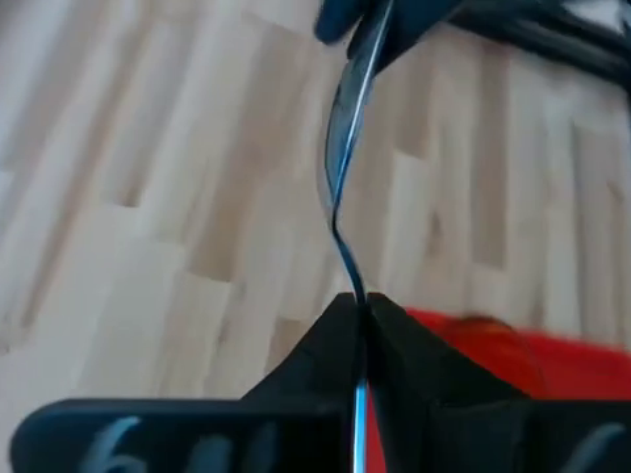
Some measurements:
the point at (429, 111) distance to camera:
472 mm
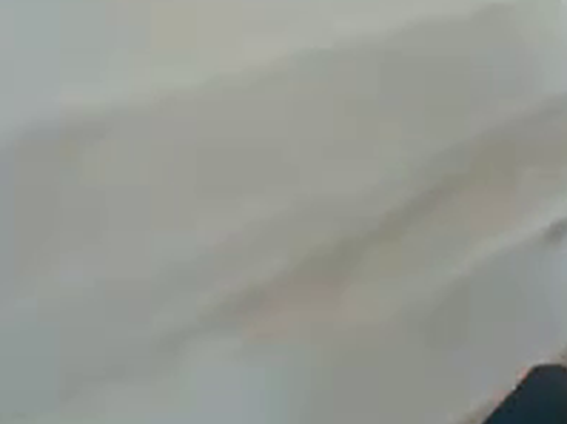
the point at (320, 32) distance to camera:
324 mm
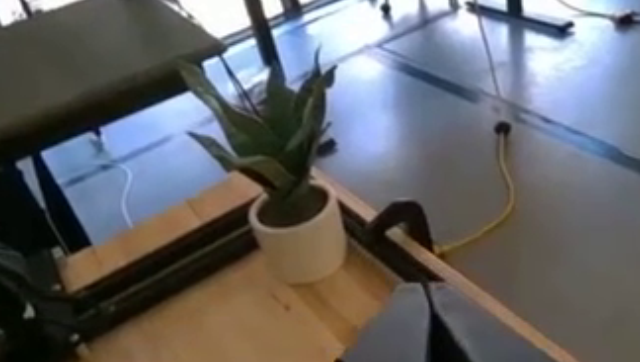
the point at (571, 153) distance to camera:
2262 mm
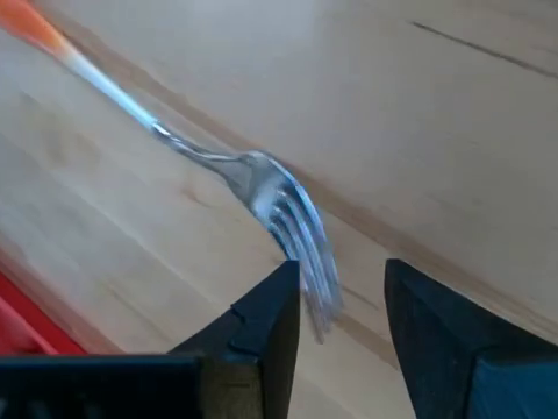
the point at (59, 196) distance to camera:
235 mm
